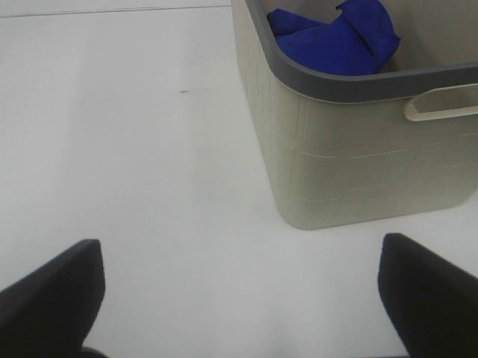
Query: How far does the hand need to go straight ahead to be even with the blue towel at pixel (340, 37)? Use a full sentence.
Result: Along the tool axis, the blue towel at pixel (340, 37) sits beyond the tool tip by 36.4 cm.
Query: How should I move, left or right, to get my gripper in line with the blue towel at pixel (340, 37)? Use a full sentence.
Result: In this image, the blue towel at pixel (340, 37) sits on the gripper's right.
